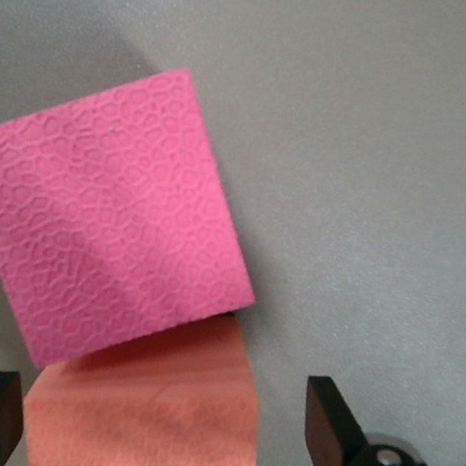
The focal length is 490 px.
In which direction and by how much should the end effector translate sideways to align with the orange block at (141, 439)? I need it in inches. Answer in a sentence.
The left-right offset of the orange block at (141, 439) with respect to the end effector is 0.1 inches left.
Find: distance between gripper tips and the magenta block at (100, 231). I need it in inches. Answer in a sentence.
The distance from the fingertips to the magenta block at (100, 231) is 3.0 inches.
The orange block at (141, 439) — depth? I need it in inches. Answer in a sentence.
The photo places the orange block at (141, 439) at a depth of 4.8 inches.
